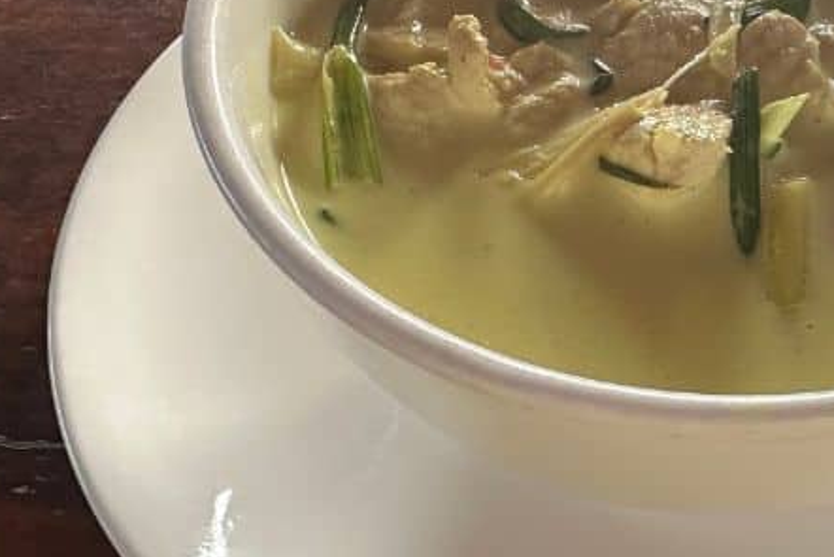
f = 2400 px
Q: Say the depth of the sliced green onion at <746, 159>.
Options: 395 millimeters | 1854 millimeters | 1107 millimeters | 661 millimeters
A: 395 millimeters
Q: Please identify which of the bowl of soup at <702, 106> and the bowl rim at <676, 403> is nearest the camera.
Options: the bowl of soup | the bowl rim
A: the bowl rim
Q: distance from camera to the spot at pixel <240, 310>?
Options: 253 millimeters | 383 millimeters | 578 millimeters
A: 383 millimeters
